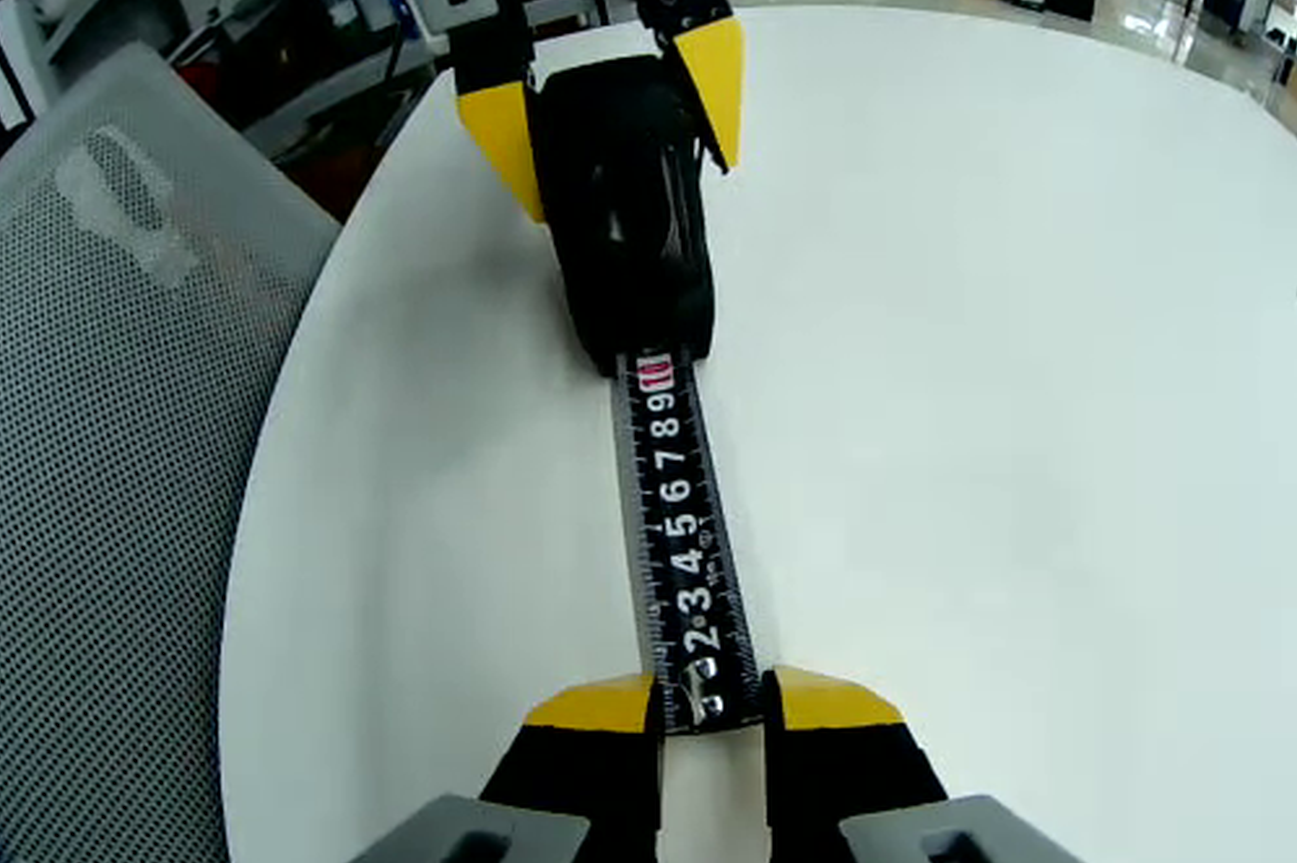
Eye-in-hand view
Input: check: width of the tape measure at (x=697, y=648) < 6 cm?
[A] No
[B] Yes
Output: [B]
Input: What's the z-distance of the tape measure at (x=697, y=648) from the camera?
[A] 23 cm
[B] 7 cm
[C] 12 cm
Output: [C]
